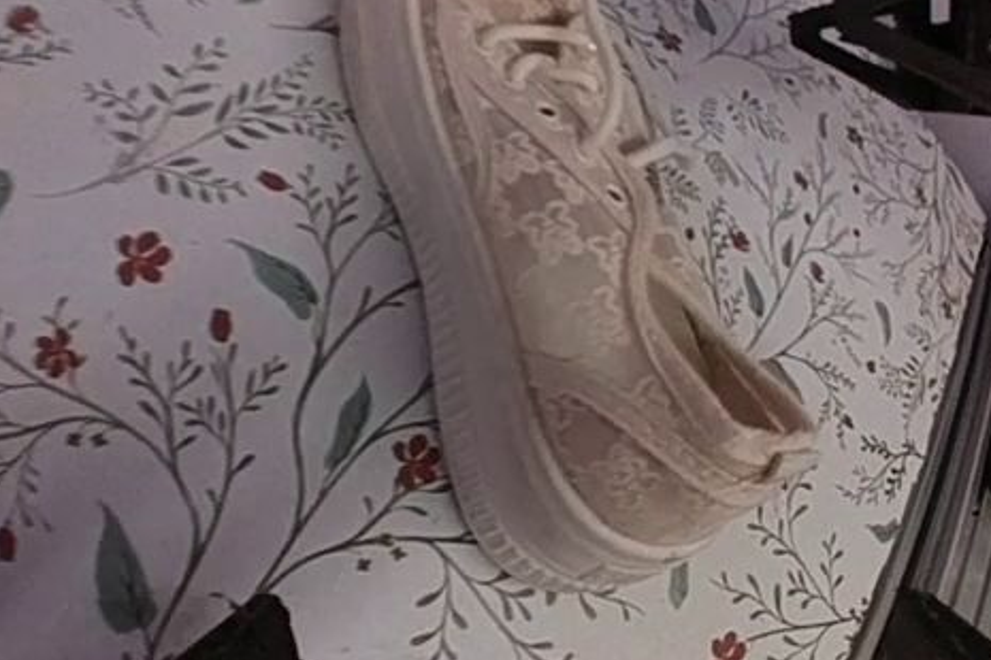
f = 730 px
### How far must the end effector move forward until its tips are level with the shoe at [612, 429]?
0.071 meters

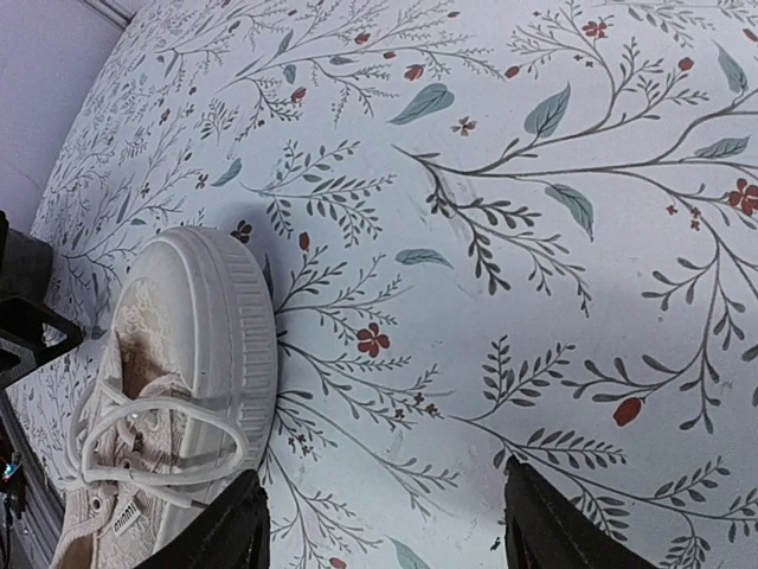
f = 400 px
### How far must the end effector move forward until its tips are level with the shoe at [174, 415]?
0.045 meters

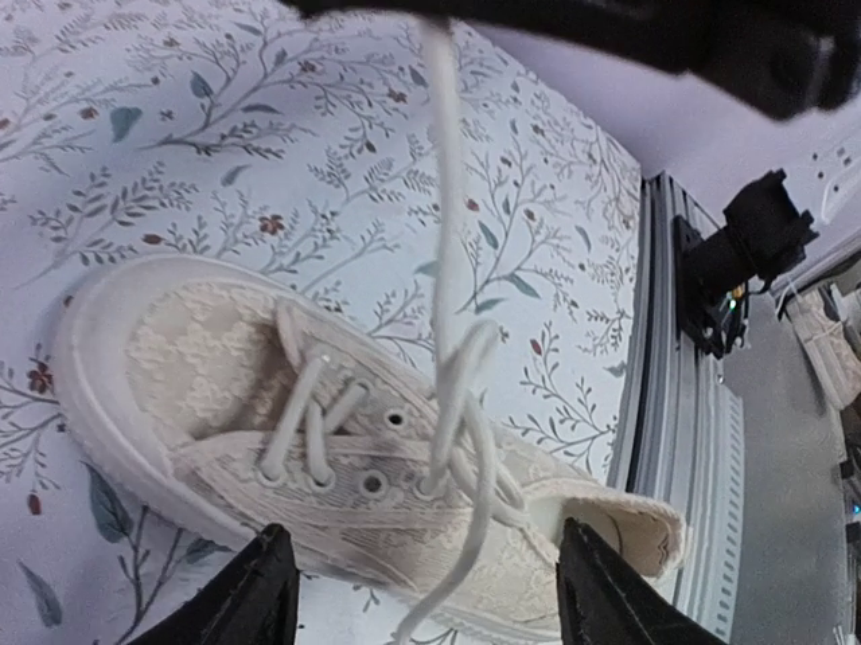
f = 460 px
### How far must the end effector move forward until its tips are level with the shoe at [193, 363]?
0.054 meters

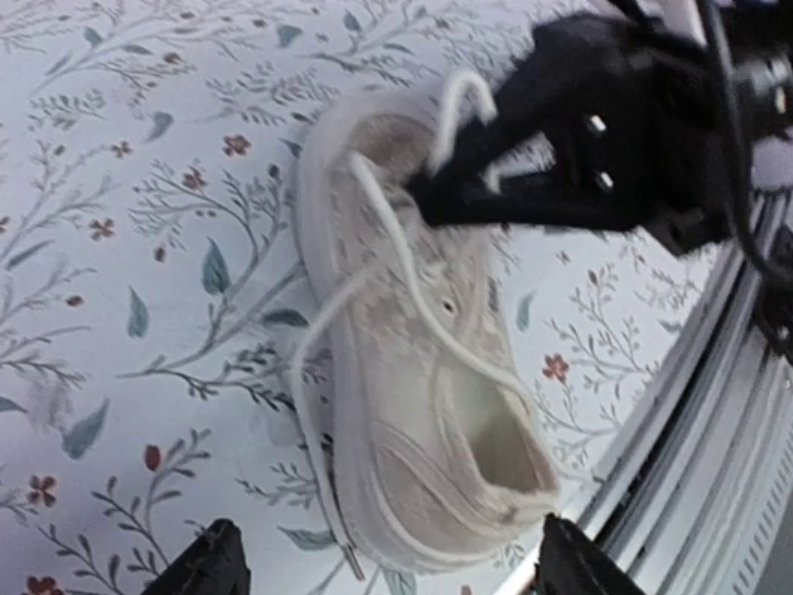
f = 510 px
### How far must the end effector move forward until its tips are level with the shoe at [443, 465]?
0.059 meters

